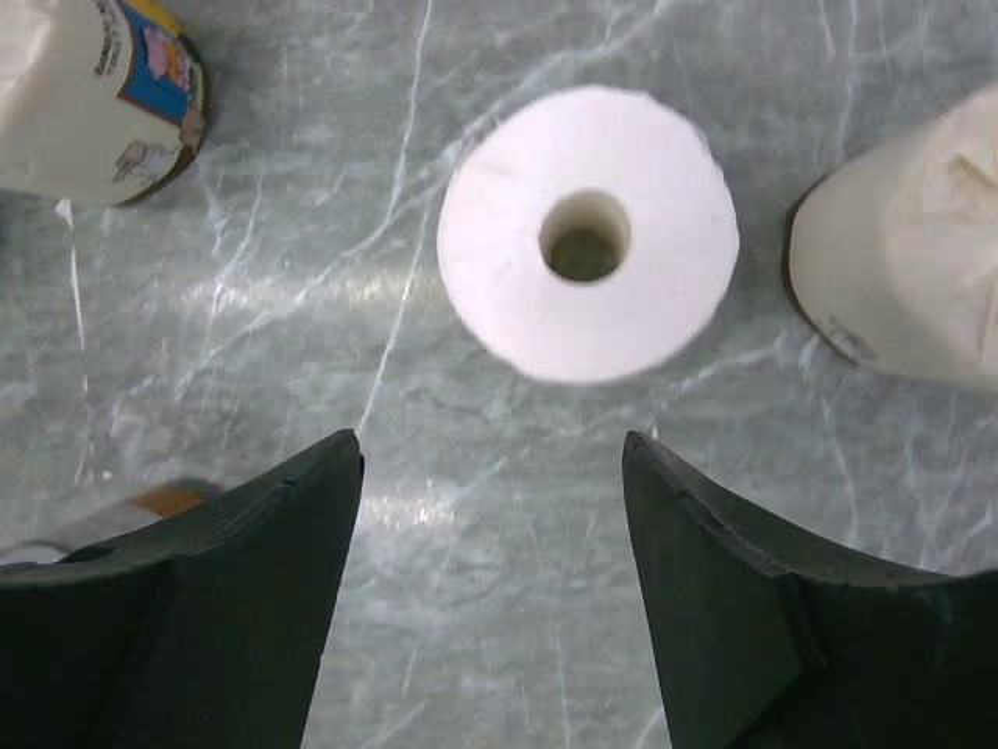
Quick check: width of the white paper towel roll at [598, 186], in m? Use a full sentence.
The width of the white paper towel roll at [598, 186] is 0.110 m.

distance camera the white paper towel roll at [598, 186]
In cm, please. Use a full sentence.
The z-distance from the camera to the white paper towel roll at [598, 186] is 22.8 cm.

